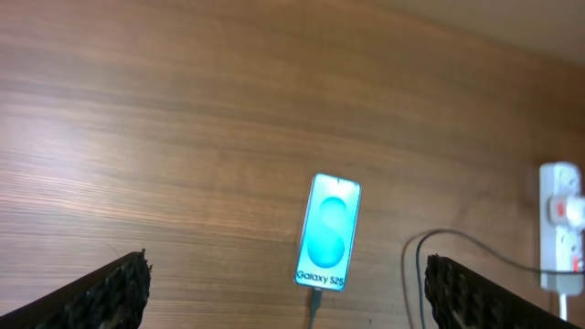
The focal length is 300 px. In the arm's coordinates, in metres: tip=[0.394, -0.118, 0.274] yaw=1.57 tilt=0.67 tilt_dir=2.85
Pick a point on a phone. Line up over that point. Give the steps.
Phone: at (335, 192)
Going straight down, the gripper lands at: (239, 231)
Offset right in the image ≈ 0.128 m
Offset up in the image ≈ 0.053 m
Image right, in the arm's axes = (cos(yaw), sin(yaw)) = (cos(1.57), sin(1.57)) = (0.001, 1.000)
Image up, in the arm's axes = (-sin(yaw), cos(yaw)) = (-1.000, 0.001)
Move = offset right × image right + offset up × image up = 0.128 × (0.001, 1.000) + 0.053 × (-1.000, 0.001) = (-0.053, 0.128) m
Target = tip + move = (0.394, -0.118) + (-0.053, 0.128) = (0.341, 0.010) m
Distance to move = √((-0.053)² + 0.128²) = 0.139 m
Lined up before the move (within 0.02 m)? 0.139 ≥ 0.02, so no
